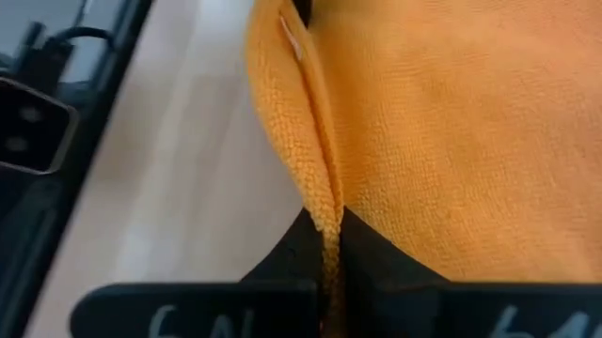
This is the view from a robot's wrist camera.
### How far away does the spot at pixel (52, 164) sit from the point where this was shot? Roughly is fine. Answer in a sentence.
The spot at pixel (52, 164) sits about 0.18 m away.

### Tell which is farther away: the spot at pixel (62, 168) or the spot at pixel (101, 15). Answer in a sentence.
My answer is the spot at pixel (101, 15).

### Between the spot at pixel (477, 161) and the spot at pixel (217, 45), how far is it? Roughly is fine. Answer in a sentence.
I get 0.15 m.

### camera to the spot at pixel (477, 161) distance pls
Roughly is fine. Answer in a sentence.
It's 0.12 m away.

### What depth does the camera see the spot at pixel (467, 139) at? Roughly is fine. Tell me briefly.
0.13 m from the camera.

### please estimate depth for the spot at pixel (110, 207)
Roughly is fine. Answer in a sentence.
Its depth is about 0.17 m.

